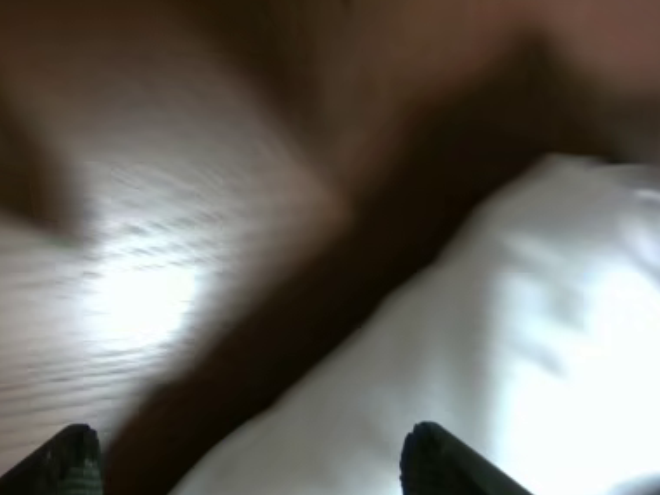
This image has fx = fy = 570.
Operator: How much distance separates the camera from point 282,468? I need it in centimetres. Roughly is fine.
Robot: approx. 14 centimetres
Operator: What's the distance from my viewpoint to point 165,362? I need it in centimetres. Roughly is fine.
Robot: approx. 13 centimetres
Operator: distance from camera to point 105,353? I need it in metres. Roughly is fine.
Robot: approx. 0.12 metres
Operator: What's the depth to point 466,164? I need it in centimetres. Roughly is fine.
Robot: approx. 13 centimetres
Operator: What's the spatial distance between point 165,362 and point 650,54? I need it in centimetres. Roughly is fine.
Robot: approx. 13 centimetres
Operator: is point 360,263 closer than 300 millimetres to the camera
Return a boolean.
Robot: true
